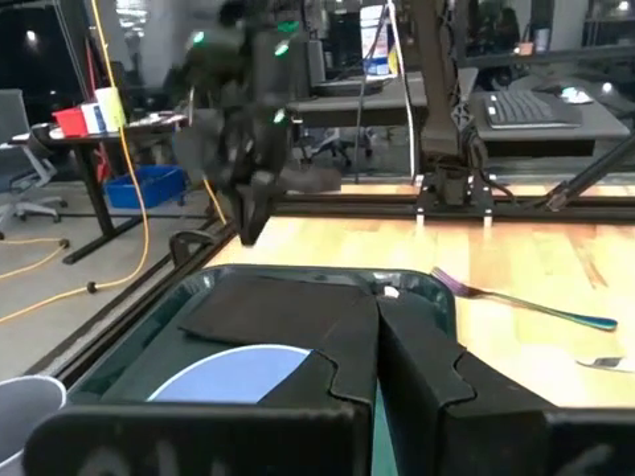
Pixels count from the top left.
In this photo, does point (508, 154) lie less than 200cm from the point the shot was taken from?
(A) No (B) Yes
B

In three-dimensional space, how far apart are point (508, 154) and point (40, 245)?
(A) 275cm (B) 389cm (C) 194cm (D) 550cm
B

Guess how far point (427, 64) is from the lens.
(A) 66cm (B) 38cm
A

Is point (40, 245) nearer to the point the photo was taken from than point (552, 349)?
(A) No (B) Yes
A

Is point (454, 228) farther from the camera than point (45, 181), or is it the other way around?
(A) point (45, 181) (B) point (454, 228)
A

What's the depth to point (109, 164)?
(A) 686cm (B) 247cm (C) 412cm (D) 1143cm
C

